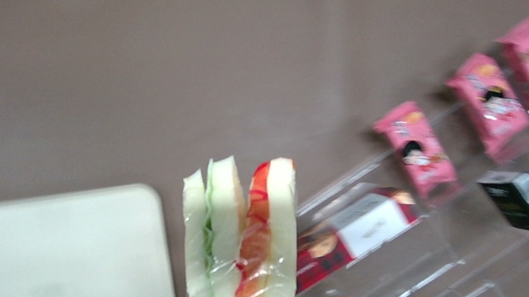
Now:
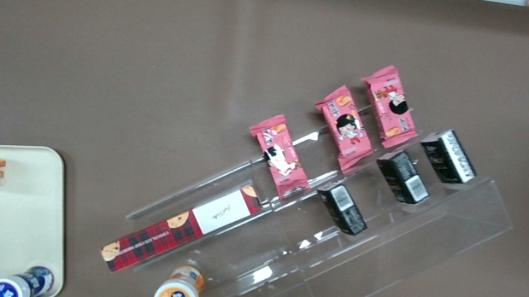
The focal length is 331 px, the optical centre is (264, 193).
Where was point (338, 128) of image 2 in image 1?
[483, 104]
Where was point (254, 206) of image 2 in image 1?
[412, 216]
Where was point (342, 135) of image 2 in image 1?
[489, 112]
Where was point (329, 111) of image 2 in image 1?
[469, 86]
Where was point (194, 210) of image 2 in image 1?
[341, 232]
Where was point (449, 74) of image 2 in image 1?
out of view
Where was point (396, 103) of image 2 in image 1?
out of view
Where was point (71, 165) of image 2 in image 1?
[167, 199]
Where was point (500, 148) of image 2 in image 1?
out of view
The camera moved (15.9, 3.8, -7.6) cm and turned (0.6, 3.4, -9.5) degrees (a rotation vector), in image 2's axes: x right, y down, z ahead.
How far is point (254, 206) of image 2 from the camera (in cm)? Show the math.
Match in image 1: (412, 216)
Lens distortion: small
Corrected for the turn = (412, 216) rotated by (-0.6, -3.4, 9.5) degrees = (383, 241)
Parallax in x = 383 - 254 = 129 px
Pixels from centre = 383 - 264 = 119 px
Depth = (focal length * move right - pixels from centre * move ahead) / parallax = (331 * 15.9 - 119 * (-7.6)) / 129 = (5262.9 - (-904.4)) / 129 = 6167.3 / 129 = 47.8 cm
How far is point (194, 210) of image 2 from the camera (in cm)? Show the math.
Match in image 1: (341, 232)
Lens distortion: small
Corrected for the turn = (341, 232) rotated by (-0.6, -3.4, 9.5) degrees = (313, 245)
Parallax in x = 313 - 194 = 119 px
Pixels from centre = 313 - 264 = 49 px
Depth = (focal length * move right - pixels from centre * move ahead) / parallax = (331 * 15.9 - 49 * (-7.6)) / 119 = (5262.9 - (-372.4)) / 119 = 5635.3 / 119 = 47.4 cm
